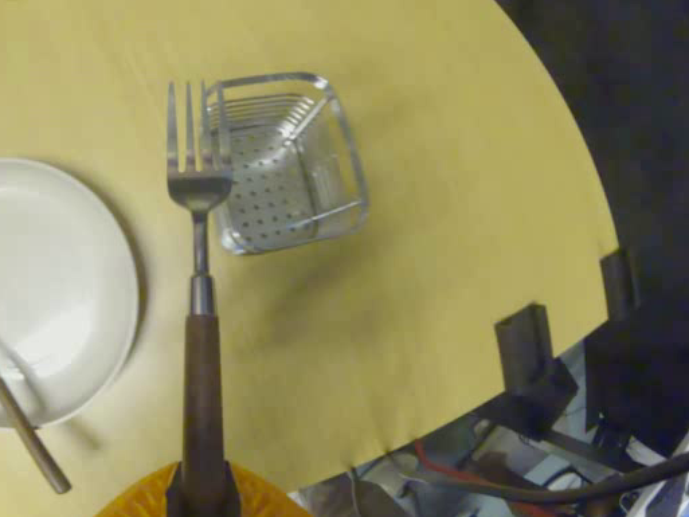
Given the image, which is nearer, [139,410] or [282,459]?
[139,410]

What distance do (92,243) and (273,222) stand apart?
0.13 m

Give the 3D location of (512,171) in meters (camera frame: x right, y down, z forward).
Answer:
(0.165, -0.096, 0.394)

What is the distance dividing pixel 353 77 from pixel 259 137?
0.12 meters

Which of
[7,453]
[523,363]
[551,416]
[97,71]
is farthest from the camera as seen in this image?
[551,416]

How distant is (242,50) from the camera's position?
32.0cm

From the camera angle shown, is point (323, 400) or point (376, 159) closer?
point (323, 400)

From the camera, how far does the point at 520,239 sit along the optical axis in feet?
1.27

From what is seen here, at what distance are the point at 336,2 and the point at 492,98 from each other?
180 mm

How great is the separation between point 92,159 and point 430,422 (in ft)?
1.17

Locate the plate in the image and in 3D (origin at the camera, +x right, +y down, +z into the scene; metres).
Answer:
(10, 273), at (-0.225, 0.006, 0.238)

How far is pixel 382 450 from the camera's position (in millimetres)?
328

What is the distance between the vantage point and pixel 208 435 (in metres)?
0.11

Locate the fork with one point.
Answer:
(198, 207)

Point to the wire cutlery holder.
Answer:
[290, 161]

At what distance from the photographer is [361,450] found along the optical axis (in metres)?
0.32

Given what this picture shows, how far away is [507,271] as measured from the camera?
378 millimetres

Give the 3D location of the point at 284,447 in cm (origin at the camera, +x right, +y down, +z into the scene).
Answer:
(-3.8, 16.1, 29.9)

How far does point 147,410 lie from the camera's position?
0.888 feet

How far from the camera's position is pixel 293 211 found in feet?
1.03
